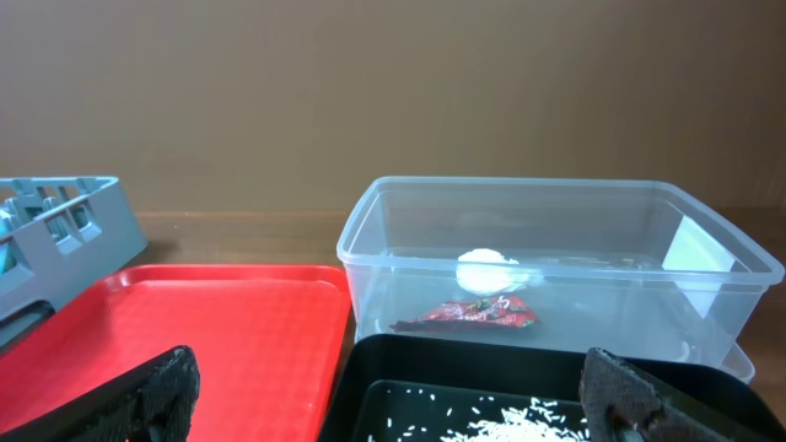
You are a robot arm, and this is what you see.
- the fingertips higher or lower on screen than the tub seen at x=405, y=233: lower
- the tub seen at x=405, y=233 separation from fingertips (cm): 38.2
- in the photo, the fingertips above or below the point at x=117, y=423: above
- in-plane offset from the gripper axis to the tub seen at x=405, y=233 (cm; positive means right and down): [1.7, 14.1]
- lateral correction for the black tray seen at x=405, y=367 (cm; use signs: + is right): 1.2
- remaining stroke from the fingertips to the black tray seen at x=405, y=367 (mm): 166
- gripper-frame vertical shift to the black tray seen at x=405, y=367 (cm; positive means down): 16.6
